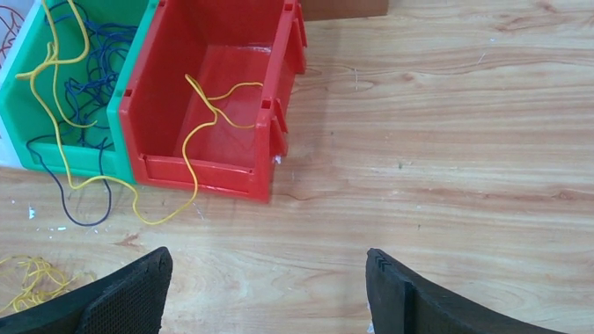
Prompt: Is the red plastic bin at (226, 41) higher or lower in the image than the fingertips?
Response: higher

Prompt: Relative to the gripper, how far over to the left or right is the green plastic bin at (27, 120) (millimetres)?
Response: left: 226 mm

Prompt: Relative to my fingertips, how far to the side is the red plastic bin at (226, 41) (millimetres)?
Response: left: 54 mm

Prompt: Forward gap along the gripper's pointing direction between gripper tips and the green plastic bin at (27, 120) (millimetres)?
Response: 197 mm

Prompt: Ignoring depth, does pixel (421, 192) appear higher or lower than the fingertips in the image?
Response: higher

